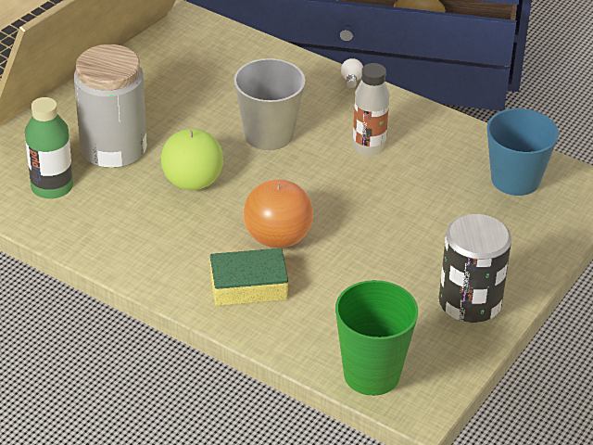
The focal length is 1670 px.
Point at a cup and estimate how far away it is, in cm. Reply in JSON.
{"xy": [375, 319], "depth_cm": 185.6}
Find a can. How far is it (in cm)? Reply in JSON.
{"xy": [474, 268], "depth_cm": 186.5}
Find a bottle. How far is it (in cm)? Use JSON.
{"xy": [48, 150], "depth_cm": 202.1}
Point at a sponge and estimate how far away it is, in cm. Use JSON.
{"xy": [248, 276], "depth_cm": 193.0}
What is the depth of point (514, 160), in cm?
204.7
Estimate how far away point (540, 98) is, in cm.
327.0
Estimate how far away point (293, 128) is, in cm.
214.7
